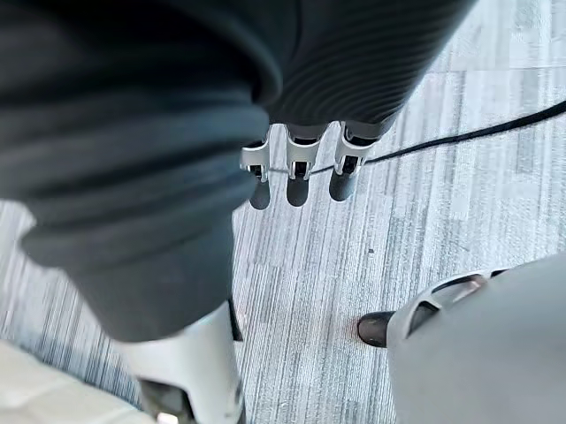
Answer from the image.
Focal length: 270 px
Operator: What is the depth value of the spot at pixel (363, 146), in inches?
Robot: Looks like 5.4 inches.
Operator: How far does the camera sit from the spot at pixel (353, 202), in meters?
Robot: Roughly 0.590 meters.
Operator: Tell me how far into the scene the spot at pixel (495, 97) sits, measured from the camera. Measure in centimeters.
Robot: Maybe 54.1 centimeters.
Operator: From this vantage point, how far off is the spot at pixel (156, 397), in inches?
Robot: It's 2.8 inches away.
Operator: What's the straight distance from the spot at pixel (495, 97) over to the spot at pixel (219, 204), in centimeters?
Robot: Somewhere around 71.0 centimeters.
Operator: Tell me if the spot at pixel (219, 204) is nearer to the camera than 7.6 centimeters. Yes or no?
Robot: yes
